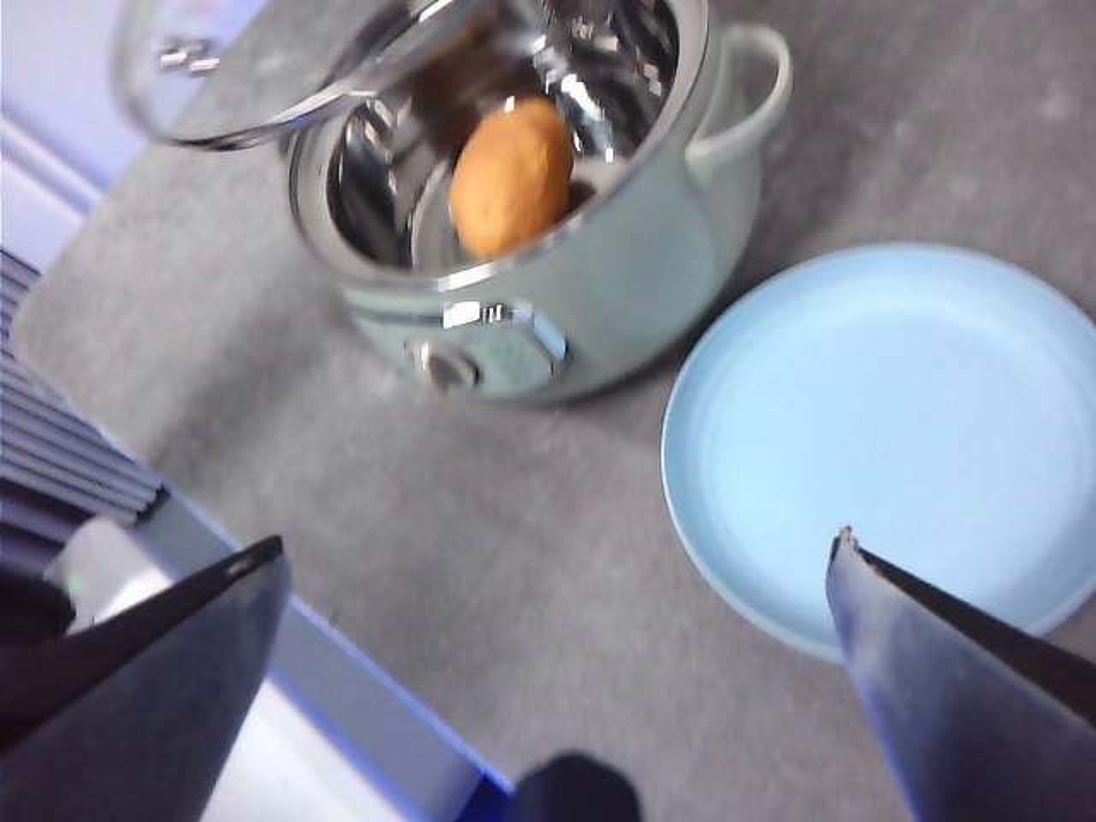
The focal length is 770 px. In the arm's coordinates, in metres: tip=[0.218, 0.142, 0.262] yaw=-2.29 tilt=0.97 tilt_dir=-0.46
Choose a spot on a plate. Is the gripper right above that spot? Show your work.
Plate: pixel (896, 393)
Spot straight below the gripper: (760, 755)
Gap right in the image ~ 0.088 m
Gap up in the image ~ 0.156 m
Image right, in the arm's axes = (cos(yaw), sin(yaw)) = (cos(-2.29), sin(-2.29)) = (-0.659, -0.752)
Image up, in the arm's axes = (-sin(yaw), cos(yaw)) = (0.752, -0.659)
Move = gap right * image right + gap up * image up = 0.088 * (-0.659, -0.752) + 0.156 * (0.752, -0.659) = (0.059, -0.169) m
New position = tip + move = (0.218, 0.142) + (0.059, -0.169) = (0.277, -0.027) m
Distance to move = sqrt(0.059**2 + (-0.169)**2) = 0.179 m
Lined up (within 0.02 m)? 0.179 >= 0.02, so no
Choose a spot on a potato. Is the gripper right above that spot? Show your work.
Potato: pixel (511, 178)
Spot straight below the gripper: (760, 755)
Gap right in the image ~ -0.081 m
Gap up in the image ~ 0.270 m
Image right, in the arm's axes = (cos(yaw), sin(yaw)) = (cos(-2.29), sin(-2.29)) = (-0.659, -0.752)
Image up, in the arm's axes = (-sin(yaw), cos(yaw)) = (0.752, -0.659)
Move = gap right * image right + gap up * image up = -0.081 * (-0.659, -0.752) + 0.270 * (0.752, -0.659) = (0.256, -0.117) m
New position = tip + move = (0.218, 0.142) + (0.256, -0.117) = (0.474, 0.025) m
Distance to move = sqrt(0.256**2 + (-0.117)**2) = 0.281 m
Lined up (within 0.02 m)? 0.281 >= 0.02, so no
